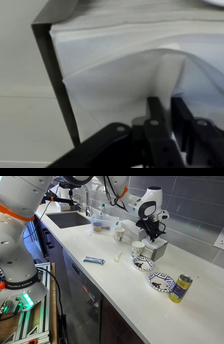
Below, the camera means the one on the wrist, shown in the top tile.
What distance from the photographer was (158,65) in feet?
0.480

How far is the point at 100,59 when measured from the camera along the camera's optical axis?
15.0 cm

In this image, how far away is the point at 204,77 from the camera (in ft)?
0.491

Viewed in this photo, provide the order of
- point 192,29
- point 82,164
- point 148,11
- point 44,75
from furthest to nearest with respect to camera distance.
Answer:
point 44,75 > point 148,11 > point 192,29 > point 82,164

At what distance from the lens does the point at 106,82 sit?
6.15 inches

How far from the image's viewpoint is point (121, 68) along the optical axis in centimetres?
14.9

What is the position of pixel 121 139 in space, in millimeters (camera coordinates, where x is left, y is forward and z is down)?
(-4, 112, 26)

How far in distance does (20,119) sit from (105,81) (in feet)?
0.626

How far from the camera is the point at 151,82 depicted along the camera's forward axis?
0.154m

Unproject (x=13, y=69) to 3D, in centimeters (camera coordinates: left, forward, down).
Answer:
(12.6, 30.8, -1.9)

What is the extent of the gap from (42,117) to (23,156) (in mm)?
56

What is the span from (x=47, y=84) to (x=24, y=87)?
34mm

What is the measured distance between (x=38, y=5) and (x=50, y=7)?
0.309 ft

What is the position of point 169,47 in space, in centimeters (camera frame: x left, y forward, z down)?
(-3.4, 13.9, -2.1)

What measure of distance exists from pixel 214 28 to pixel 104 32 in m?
0.065

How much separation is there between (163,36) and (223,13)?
0.039 meters

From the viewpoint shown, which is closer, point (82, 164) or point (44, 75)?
point (82, 164)

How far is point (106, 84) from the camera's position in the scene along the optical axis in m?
0.157

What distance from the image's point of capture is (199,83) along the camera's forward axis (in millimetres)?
153

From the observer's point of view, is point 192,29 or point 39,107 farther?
point 39,107

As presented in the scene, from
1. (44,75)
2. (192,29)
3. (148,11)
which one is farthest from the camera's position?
(44,75)

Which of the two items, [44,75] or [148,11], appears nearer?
[148,11]

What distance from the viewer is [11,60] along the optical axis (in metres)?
0.300
